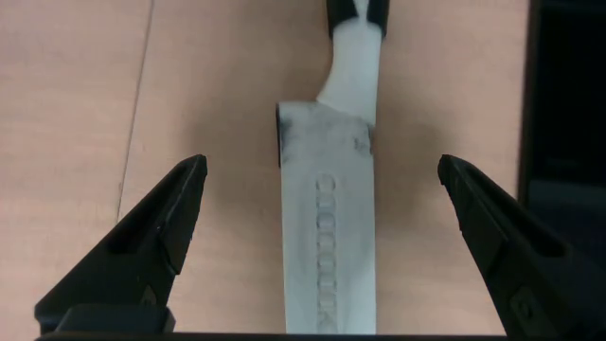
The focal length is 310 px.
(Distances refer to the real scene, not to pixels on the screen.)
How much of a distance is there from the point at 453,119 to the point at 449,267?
0.083 m

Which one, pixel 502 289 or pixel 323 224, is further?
pixel 323 224

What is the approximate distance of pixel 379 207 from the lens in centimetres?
17.1

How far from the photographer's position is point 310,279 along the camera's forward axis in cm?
15.9

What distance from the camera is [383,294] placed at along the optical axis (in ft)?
0.550

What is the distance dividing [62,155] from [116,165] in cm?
3.3

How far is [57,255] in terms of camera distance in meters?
0.172

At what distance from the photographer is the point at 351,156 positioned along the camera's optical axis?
6.33 inches

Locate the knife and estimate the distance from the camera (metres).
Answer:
(326, 236), 0.159 metres

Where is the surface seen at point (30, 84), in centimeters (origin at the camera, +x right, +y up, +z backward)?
(-15.9, 5.0, -18.1)

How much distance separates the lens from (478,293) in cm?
16.8

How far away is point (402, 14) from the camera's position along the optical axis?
18.3cm

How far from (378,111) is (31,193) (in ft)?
0.667

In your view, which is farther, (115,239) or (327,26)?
(327,26)

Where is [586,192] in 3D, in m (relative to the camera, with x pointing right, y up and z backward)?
(0.161, -0.013, -0.171)

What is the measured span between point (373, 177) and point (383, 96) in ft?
0.157

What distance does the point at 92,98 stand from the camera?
0.593 ft
